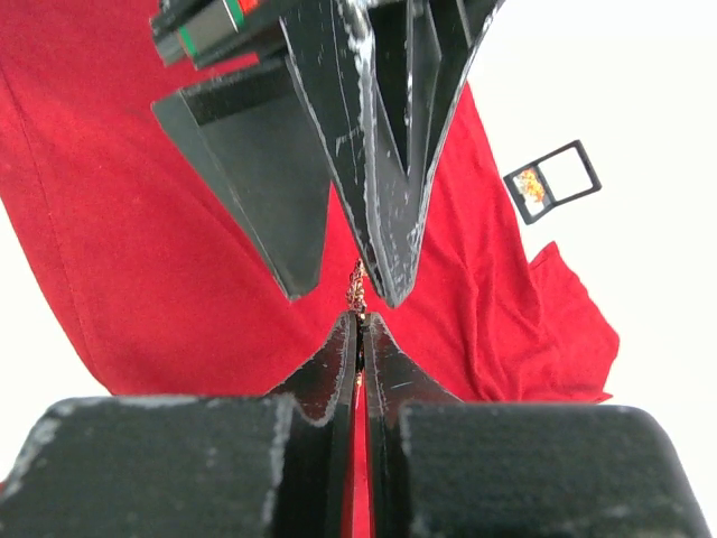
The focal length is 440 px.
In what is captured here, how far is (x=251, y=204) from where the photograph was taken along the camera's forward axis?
147 millimetres

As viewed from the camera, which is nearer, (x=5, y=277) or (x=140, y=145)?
(x=5, y=277)

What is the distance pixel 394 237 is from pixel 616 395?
568 millimetres

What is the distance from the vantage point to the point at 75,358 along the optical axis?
0.796 feet

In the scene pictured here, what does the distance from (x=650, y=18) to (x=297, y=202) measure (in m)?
0.572

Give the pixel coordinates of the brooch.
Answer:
(356, 294)

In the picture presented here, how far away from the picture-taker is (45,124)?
0.261 metres

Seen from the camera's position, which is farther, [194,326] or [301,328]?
[301,328]

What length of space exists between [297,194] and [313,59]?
0.211ft

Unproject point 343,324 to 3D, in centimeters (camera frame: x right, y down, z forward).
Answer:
(-0.6, 1.5, 12.8)

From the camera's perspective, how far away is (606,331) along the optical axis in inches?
22.74

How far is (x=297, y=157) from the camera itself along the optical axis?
160mm

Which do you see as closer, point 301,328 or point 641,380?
point 301,328

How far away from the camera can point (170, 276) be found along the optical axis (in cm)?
28.1

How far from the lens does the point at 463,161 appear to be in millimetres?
497

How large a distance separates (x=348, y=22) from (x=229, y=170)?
6.7cm

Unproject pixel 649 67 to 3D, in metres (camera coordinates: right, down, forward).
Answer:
(0.342, -0.245, 0.519)

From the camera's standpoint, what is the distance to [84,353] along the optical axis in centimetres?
24.5
